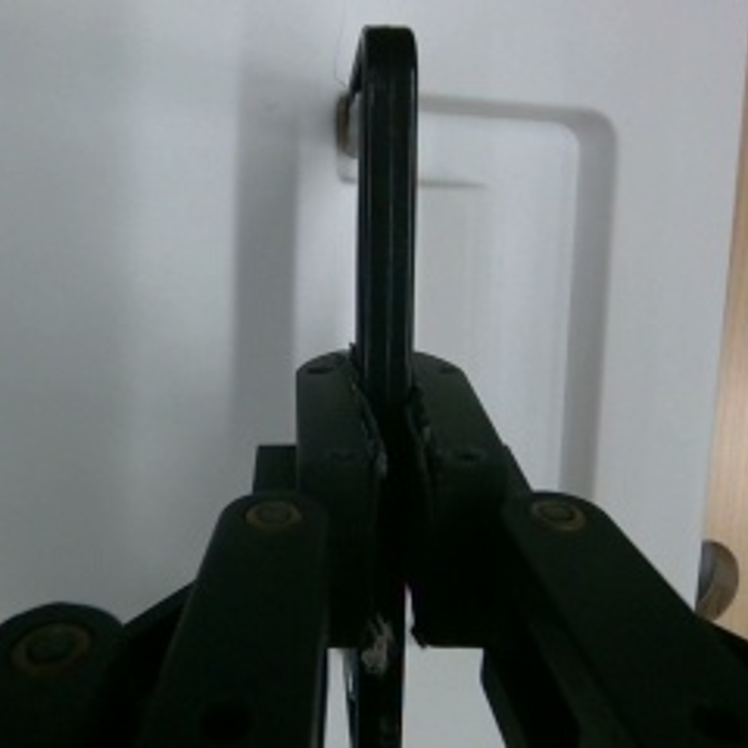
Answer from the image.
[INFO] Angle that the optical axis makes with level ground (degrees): 72
